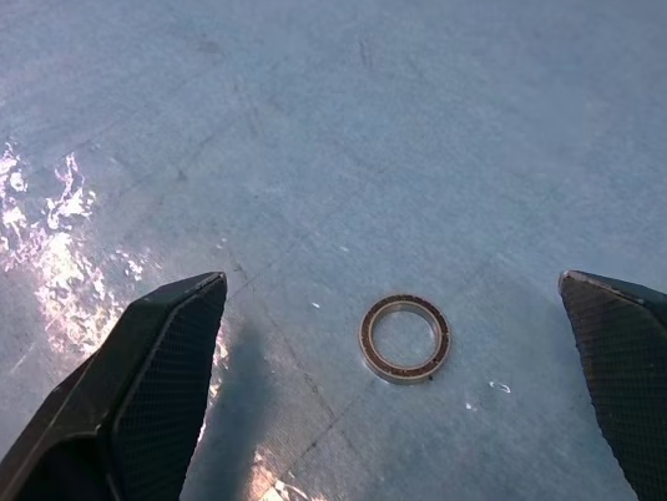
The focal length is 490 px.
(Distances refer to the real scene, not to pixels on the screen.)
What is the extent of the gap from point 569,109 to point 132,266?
0.445ft

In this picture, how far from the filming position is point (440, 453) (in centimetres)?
10.2

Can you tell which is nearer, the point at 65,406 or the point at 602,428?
the point at 65,406

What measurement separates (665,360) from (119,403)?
76 mm

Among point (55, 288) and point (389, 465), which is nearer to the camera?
point (389, 465)

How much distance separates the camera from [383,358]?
0.11 meters

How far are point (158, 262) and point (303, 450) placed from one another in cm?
6.0

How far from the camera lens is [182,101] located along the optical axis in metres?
0.16

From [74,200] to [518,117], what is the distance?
133 millimetres

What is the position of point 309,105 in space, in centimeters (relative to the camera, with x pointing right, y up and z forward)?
(-0.7, 4.6, 15.4)

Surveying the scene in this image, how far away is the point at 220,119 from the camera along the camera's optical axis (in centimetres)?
15.2

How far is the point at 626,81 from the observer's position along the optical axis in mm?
154

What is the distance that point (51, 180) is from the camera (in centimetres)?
14.3

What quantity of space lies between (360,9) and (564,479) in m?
0.16

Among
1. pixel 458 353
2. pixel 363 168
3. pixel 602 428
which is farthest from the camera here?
pixel 363 168

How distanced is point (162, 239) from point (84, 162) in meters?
0.04

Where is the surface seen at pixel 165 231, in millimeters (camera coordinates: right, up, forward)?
(-45, 5, 132)

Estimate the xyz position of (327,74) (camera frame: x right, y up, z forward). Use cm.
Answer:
(-0.2, 5.9, 16.1)

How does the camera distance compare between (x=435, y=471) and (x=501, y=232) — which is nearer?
(x=435, y=471)

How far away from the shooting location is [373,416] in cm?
10.6

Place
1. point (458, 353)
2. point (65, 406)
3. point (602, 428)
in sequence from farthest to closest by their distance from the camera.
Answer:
point (458, 353)
point (602, 428)
point (65, 406)

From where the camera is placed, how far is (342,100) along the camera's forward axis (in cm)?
15.5

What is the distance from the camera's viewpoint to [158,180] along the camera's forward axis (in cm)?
14.1
